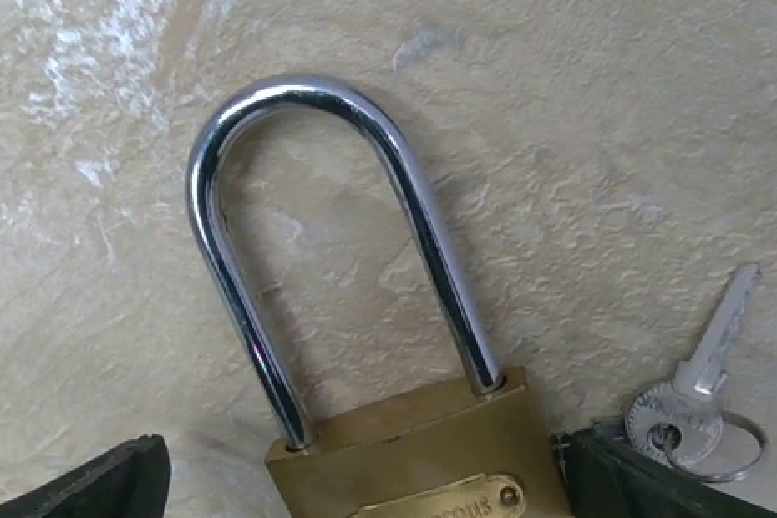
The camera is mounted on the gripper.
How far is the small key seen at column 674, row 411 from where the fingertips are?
0.065 m
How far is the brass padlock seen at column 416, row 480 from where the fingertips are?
0.010 m
